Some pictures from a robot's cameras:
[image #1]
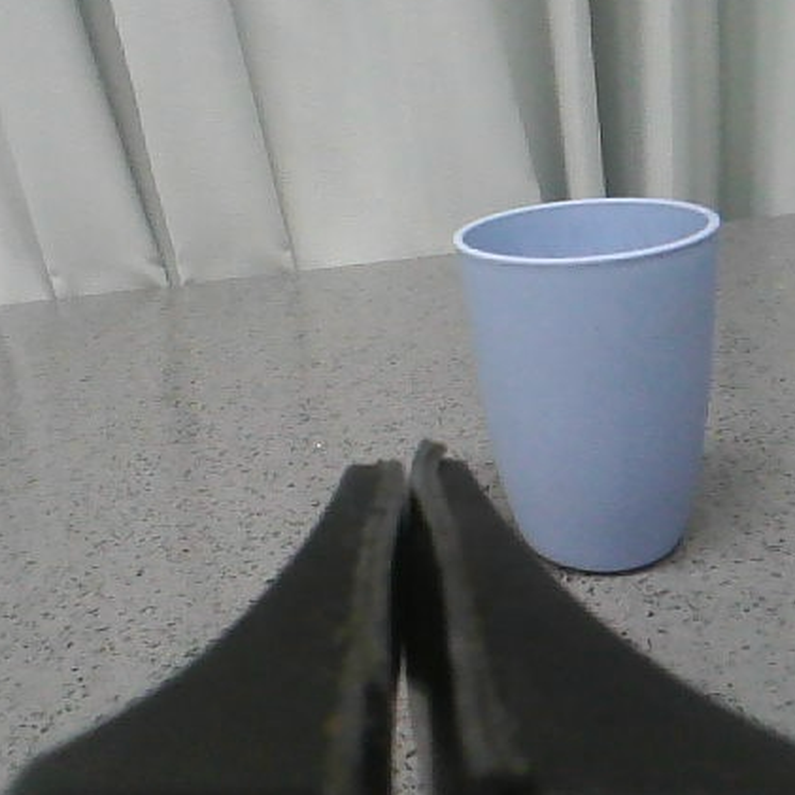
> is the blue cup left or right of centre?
right
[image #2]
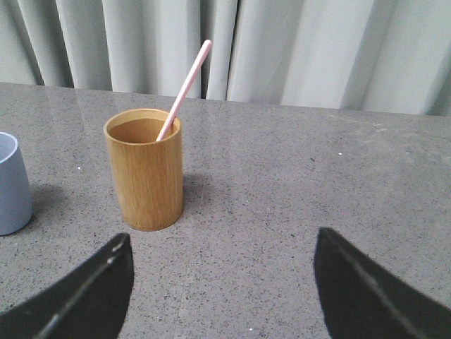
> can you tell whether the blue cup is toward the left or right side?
left
